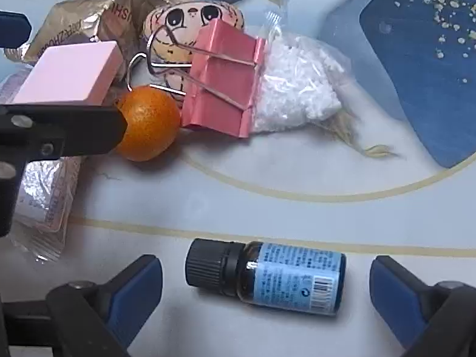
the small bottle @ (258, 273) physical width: 0.024 meters
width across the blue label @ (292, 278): 0.031 meters
